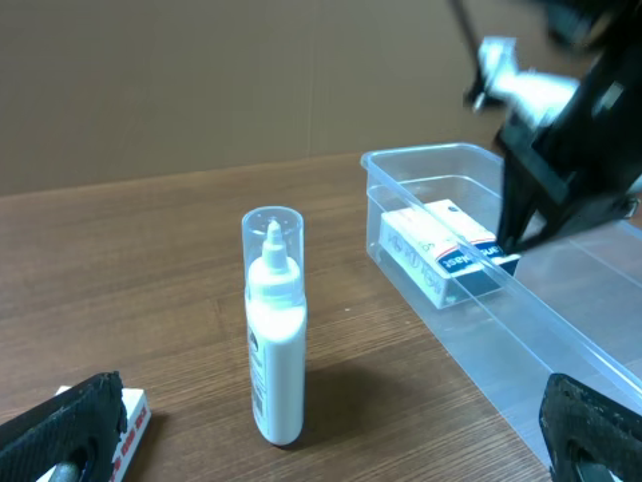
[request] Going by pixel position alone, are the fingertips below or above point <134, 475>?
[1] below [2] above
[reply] [2]
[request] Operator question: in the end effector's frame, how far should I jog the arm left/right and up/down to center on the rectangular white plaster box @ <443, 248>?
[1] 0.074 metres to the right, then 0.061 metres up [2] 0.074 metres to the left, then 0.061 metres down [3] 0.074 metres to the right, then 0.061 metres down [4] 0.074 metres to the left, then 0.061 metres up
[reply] [3]
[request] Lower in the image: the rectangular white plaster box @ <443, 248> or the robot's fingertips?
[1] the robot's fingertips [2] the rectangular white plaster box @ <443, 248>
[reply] [1]
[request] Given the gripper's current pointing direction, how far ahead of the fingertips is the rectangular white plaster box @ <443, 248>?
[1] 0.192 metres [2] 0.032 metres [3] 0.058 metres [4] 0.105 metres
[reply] [1]
